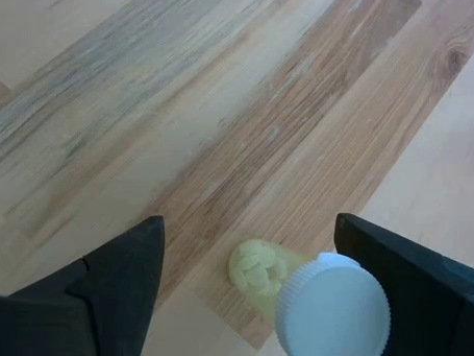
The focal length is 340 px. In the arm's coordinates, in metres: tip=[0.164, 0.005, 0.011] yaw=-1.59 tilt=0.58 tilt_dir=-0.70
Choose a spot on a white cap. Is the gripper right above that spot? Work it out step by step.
White cap: pixel (332, 307)
Where the gripper would land: (222, 225)
Offset right in the image ≈ -0.002 m
Offset up in the image ≈ -0.013 m
Image right, in the arm's axes = (cos(yaw), sin(yaw)) = (cos(-1.59), sin(-1.59)) = (-0.019, -1.000)
Image up, in the arm's axes = (-sin(yaw), cos(yaw)) = (1.000, -0.019)
Move = offset right × image right + offset up × image up = -0.002 × (-0.019, -1.000) + (-0.013) × (1.000, -0.019) = (-0.013, 0.002) m
Goal = tip + move = (0.164, 0.005) + (-0.013, 0.002) = (0.151, 0.007) m
Length of the move = √((-0.013)² + 0.002²) = 0.013 m
Lined up (within 0.02 m)? 0.013 < 0.02, so yes
